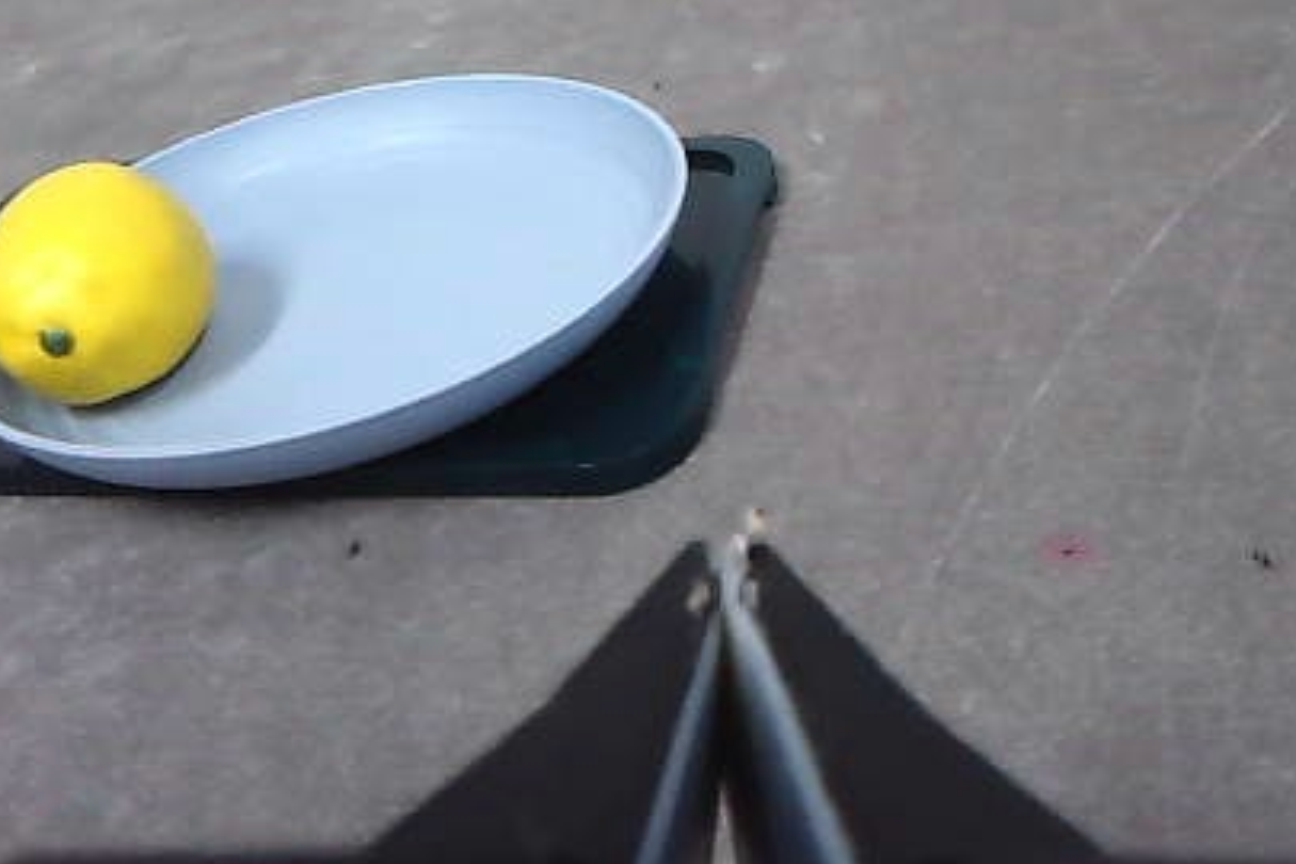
Suppose I mirror this picture across its vertical axis. Would the plate located at x=427, y=241 then appear on the left or right? Return JSON.

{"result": "right"}

The lemon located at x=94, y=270 would fall on which page of a book spread, left or right, if the image is printed as-is? Return JSON.

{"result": "left"}

